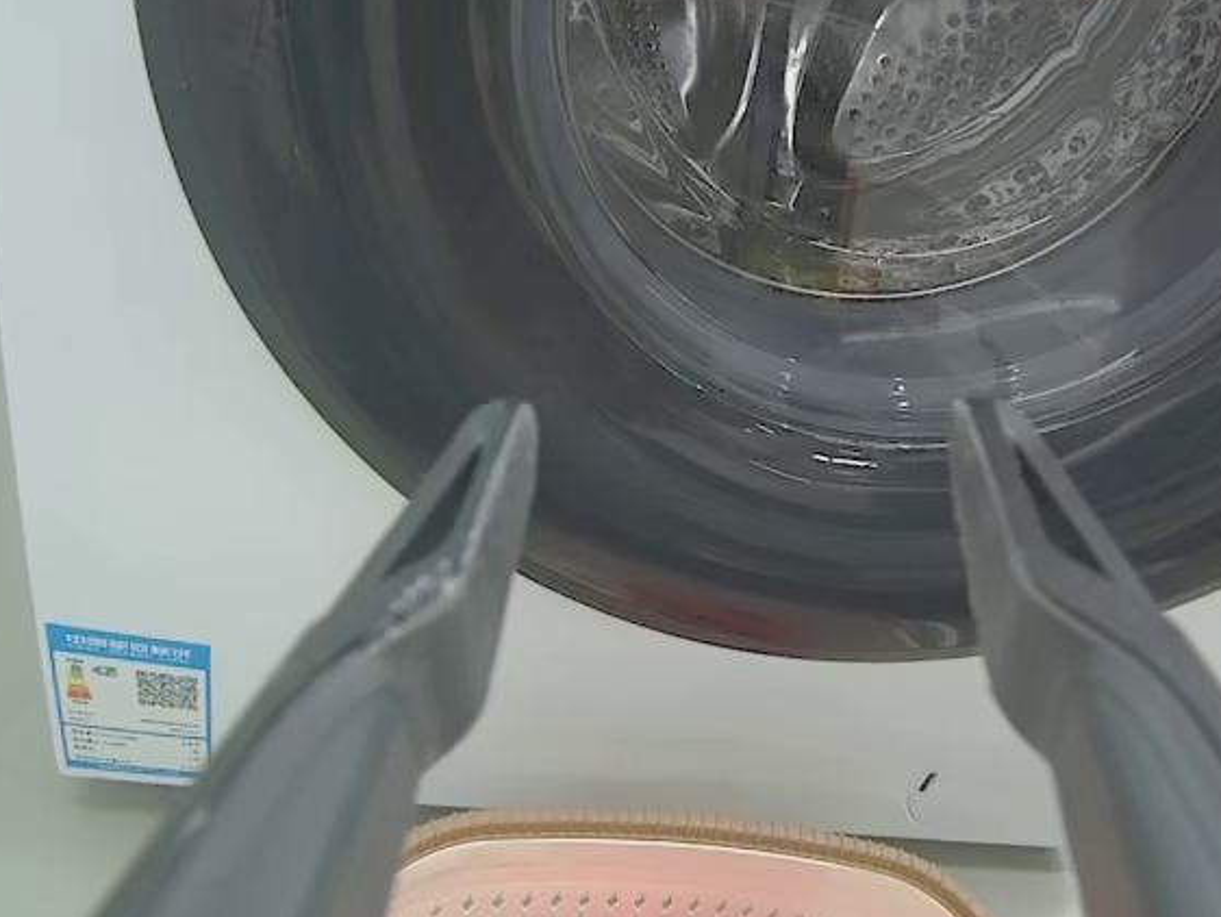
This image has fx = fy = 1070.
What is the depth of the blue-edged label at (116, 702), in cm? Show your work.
Physical size: about 7.2 cm
Opposite edges: (55, 695), (210, 715)
Size in pixels = sqrt((210 - 55)^2 + (715 - 695)^2) = 156 px
Depth = focal length * physical size / size in pixels = 1070 * 7.2 / 156 = 49.4 cm
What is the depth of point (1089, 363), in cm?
43.2
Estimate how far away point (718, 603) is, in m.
0.436
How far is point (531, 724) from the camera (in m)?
0.529
